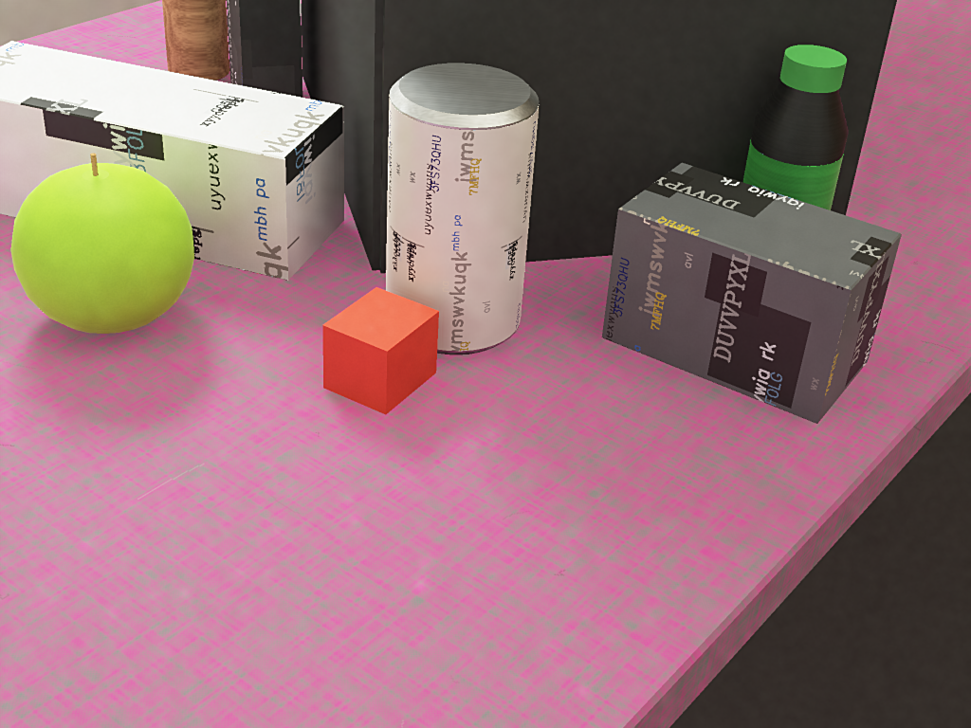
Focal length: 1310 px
What depth does the camera see the can at (x=461, y=198) at (inches)?
22.5 inches from the camera.
What's the as-the-crow-flies distance from the can at (x=461, y=198) to the box at (x=187, y=138) (inches)?
Best guess: 6.2 inches.
Work out whether the box at (x=187, y=138) or the spot at pixel (x=142, y=57) is the more distant one.
The spot at pixel (x=142, y=57) is the farther one.
Give me the direct distance from the spot at pixel (x=142, y=57) to the block at (x=380, y=350). Report lengths in inches.
Best guess: 17.3 inches.
How far back from the lens is the block at (x=380, y=350) (inches)?
The depth is 22.1 inches.
Looking at this photo, what's the depth of the spot at pixel (x=35, y=110) (inches)?
I'd say 26.1 inches.
distance from camera to the spot at pixel (x=52, y=221) (inches)?
Estimated at 22.6 inches.
Depth to the spot at pixel (x=186, y=374), please. Report lengths in inches.
The spot at pixel (x=186, y=374) sits about 23.5 inches away.
